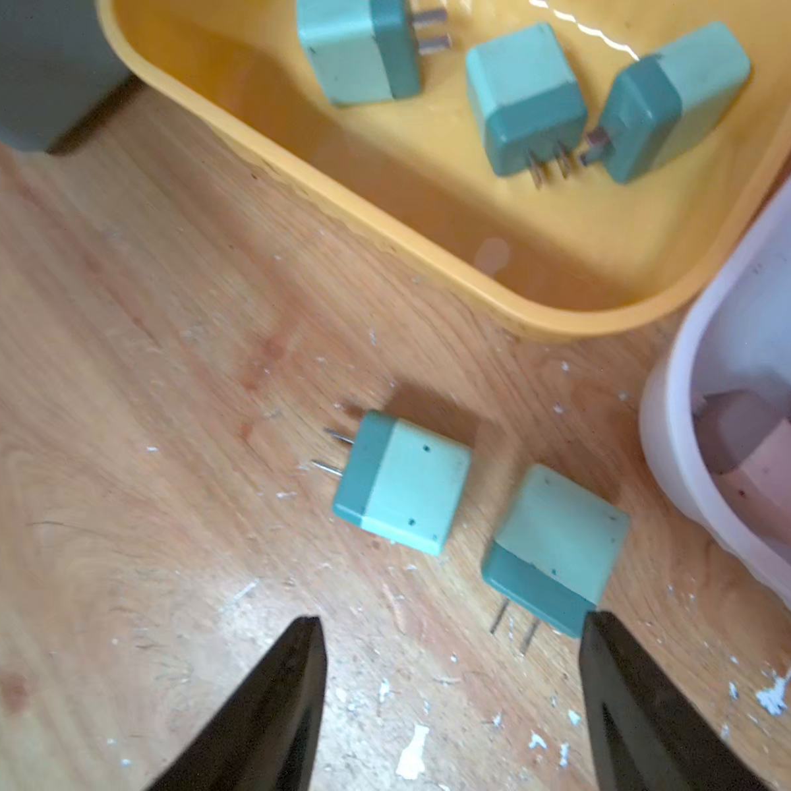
Input: Tell me which way, left or right, the TCP should go for the mint green plug.
Output: Left
Input: How far forward, along the gripper's axis, is the mint green plug from the tips of the jaws (cm)?
Output: About 7.1 cm
